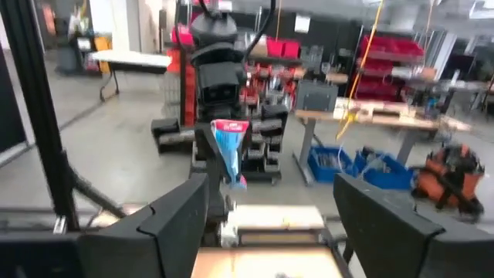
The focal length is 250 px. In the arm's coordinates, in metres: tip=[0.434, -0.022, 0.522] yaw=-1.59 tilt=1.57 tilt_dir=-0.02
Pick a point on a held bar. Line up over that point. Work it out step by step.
Held bar: at (230, 150)
Going straight down, the gripper lands: below the picture
Gap right in the picture ≈ -0.025 m
Gap up in the picture ≈ 0.173 m
Picture right, in the arm's axes = (cos(yaw), sin(yaw)) = (cos(-1.59), sin(-1.59)) = (-0.019, -1.000)
Picture up, in the arm's axes = (-sin(yaw), cos(yaw)) = (1.000, -0.019)
Move = gap right × picture right + gap up × picture up = -0.025 × (-0.019, -1.000) + 0.173 × (1.000, -0.019) = (0.173, 0.022) m
New position = tip + move = (0.434, -0.022) + (0.173, 0.022) = (0.607, 0.000) m
Length of the move = √(0.173² + 0.022²) = 0.174 m
Lined up to begin with (within 0.02 m)? 0.174 ≥ 0.02, so no
